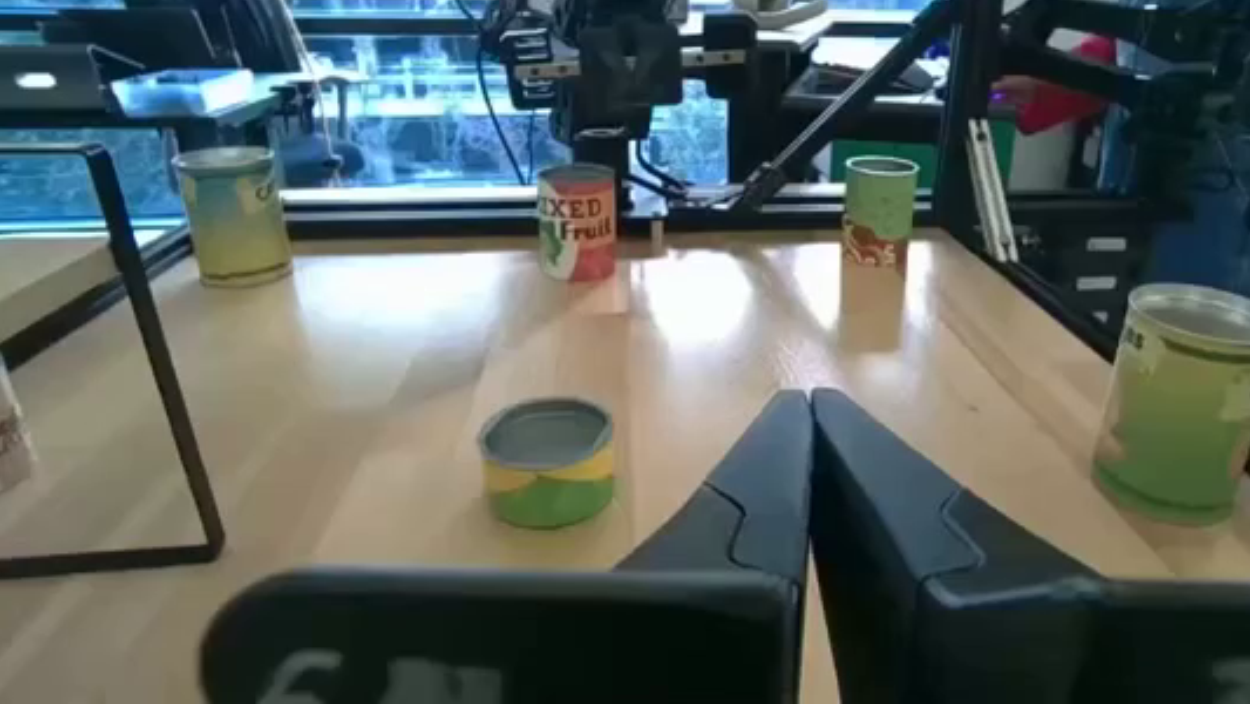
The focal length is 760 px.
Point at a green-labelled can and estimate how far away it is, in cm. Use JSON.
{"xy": [1201, 339], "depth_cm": 33.4}
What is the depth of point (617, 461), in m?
0.406
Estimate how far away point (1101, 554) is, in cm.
34.6
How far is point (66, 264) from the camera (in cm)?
25.0
